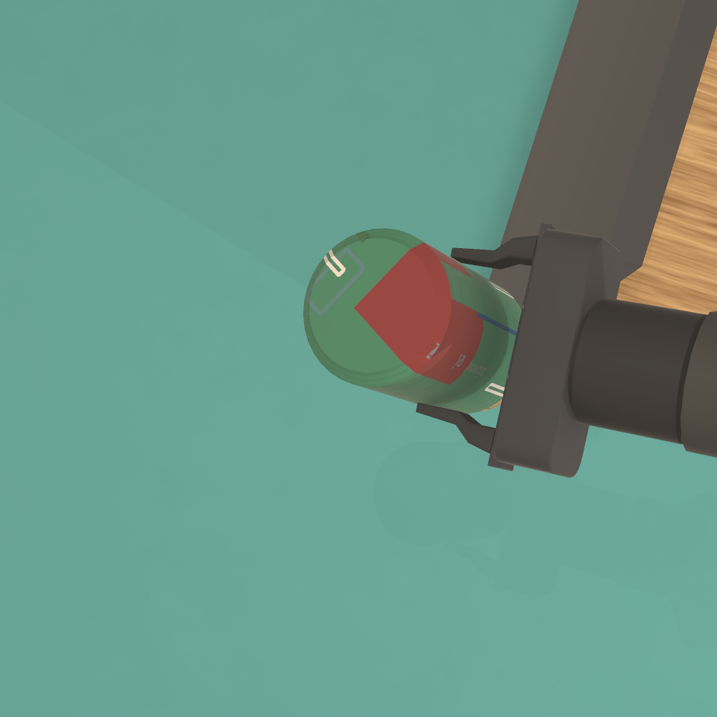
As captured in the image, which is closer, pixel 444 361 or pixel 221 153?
pixel 444 361

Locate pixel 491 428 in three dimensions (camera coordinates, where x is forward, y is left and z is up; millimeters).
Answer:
(710, -64, -34)

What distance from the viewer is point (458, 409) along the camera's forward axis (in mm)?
766

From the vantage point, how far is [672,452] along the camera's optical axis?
5.516 ft

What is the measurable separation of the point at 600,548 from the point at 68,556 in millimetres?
598

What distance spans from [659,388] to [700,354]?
2.4 centimetres

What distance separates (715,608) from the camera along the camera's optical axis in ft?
5.47

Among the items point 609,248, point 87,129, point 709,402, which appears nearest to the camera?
point 709,402

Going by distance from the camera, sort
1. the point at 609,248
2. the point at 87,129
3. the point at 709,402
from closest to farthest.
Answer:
the point at 709,402 < the point at 609,248 < the point at 87,129

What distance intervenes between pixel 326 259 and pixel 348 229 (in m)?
1.01

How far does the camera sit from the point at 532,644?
1.66 metres

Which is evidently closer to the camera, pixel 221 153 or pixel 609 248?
pixel 609 248

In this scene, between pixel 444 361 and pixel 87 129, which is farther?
pixel 87 129

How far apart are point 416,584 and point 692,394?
3.416 ft

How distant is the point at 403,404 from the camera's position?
168.0 cm

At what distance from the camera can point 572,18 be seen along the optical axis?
5.653 feet

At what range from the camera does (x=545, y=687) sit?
1655 millimetres

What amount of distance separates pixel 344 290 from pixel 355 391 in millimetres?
1000

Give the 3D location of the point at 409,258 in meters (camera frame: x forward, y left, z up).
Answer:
(0.672, -0.023, 0.045)

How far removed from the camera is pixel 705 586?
1669mm

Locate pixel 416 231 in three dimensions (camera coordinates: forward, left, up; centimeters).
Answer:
(169.7, -6.7, 14.5)

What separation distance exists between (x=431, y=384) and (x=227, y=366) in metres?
1.00

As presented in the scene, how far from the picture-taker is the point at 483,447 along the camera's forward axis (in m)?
0.71
